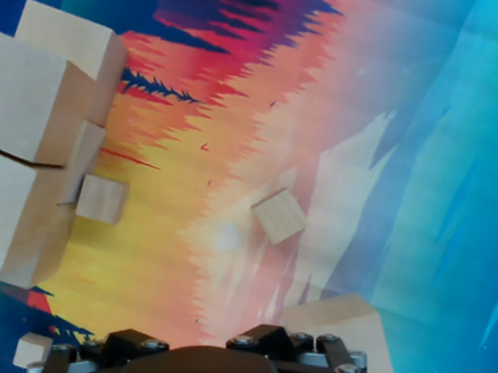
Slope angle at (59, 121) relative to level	89°
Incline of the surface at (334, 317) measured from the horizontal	88°
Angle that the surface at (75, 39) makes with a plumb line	89°
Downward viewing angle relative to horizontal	86°
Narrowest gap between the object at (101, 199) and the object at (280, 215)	0.093 m
